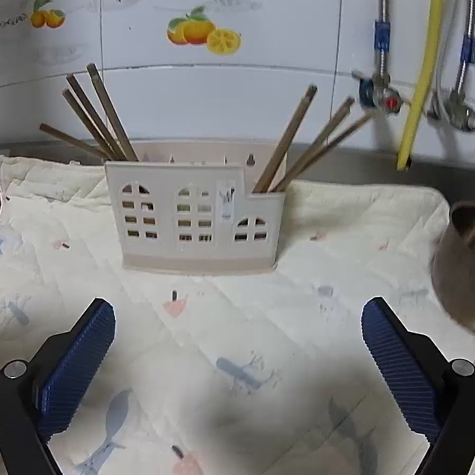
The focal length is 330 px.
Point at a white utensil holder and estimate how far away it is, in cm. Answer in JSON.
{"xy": [196, 217], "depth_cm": 34.7}
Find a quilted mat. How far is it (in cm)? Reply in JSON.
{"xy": [183, 382], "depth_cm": 26.0}
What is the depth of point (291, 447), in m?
0.206
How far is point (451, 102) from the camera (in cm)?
37.8
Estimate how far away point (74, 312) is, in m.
0.318
